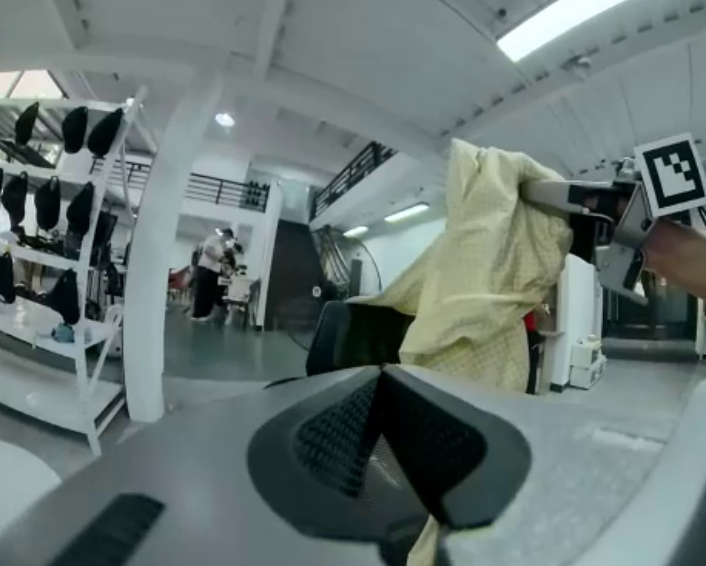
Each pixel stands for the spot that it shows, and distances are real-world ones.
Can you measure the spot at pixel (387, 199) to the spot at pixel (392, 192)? around 43cm
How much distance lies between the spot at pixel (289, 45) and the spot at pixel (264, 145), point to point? around 584cm
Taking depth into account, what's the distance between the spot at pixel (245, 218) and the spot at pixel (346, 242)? around 345cm
